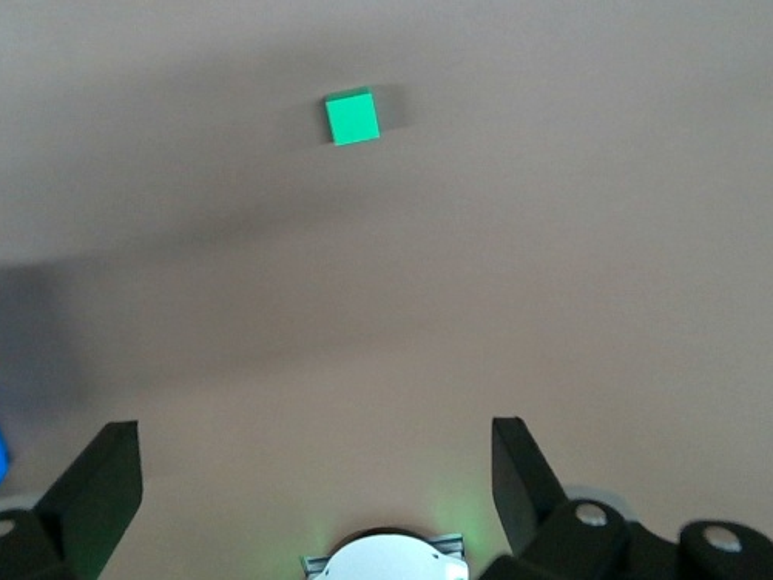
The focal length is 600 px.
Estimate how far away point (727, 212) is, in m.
0.522
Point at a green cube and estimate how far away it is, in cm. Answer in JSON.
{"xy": [351, 113], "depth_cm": 46.6}
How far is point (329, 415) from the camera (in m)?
0.606
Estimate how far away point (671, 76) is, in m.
0.477
